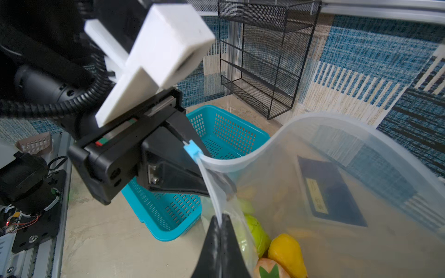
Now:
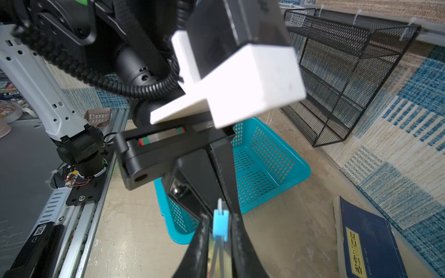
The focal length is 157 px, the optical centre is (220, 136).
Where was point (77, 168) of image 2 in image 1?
[19, 208]
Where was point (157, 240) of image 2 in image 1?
[138, 250]
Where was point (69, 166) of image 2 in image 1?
[6, 210]
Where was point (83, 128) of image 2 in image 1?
[13, 158]
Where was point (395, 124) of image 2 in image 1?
[323, 84]
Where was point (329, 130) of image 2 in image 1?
[276, 102]
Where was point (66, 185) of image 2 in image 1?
[7, 231]
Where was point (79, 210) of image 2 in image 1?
[33, 253]
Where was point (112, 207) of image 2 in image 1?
[77, 235]
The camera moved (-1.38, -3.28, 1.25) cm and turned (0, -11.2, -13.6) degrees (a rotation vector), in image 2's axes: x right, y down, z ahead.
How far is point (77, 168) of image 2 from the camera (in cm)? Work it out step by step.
In image 1: (19, 208)
Lens distortion: small, but non-square pixels can throw off triangulation
Depth ≈ 40.7 cm
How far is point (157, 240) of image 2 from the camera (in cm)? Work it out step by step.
In image 1: (138, 250)
Lens distortion: small, but non-square pixels can throw off triangulation
Depth ≈ 34.7 cm
